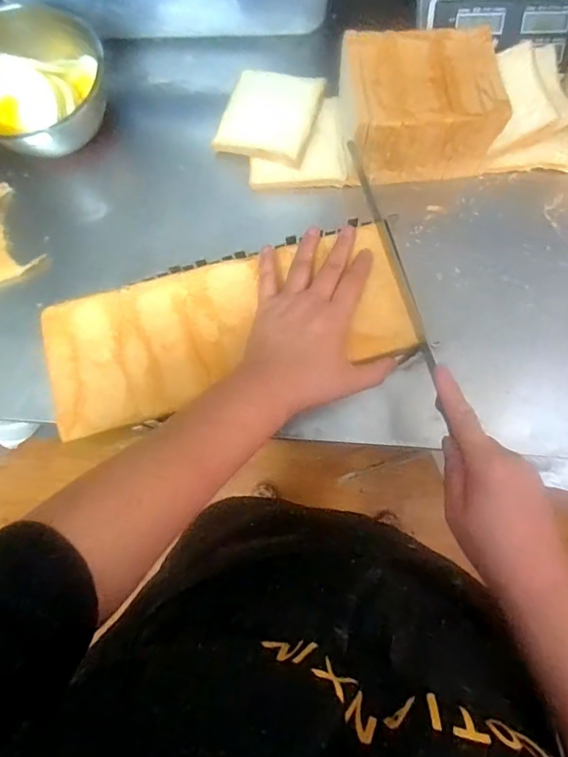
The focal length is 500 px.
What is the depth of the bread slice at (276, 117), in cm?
59.0
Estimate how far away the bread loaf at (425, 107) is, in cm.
56.2
